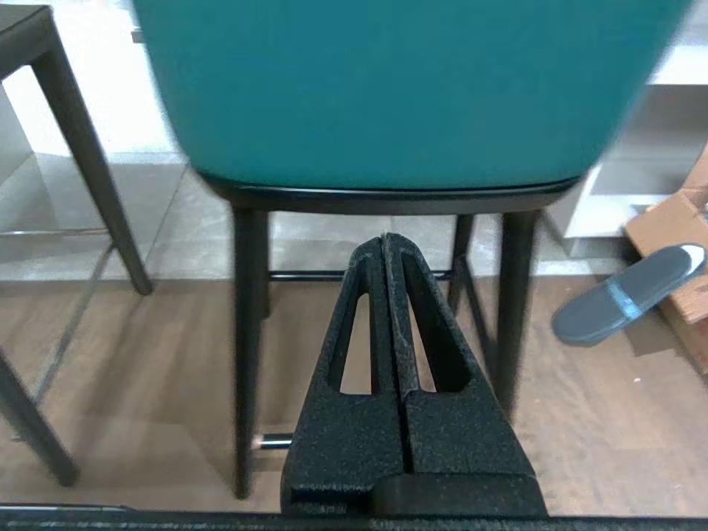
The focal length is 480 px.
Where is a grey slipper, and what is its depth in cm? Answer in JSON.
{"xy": [629, 294], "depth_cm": 93.5}
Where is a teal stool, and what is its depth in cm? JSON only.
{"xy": [388, 88], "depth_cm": 30.3}
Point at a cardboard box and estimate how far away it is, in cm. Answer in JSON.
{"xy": [667, 226], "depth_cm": 99.2}
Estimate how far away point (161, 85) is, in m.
0.332
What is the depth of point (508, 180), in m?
0.373
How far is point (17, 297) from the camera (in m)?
1.050
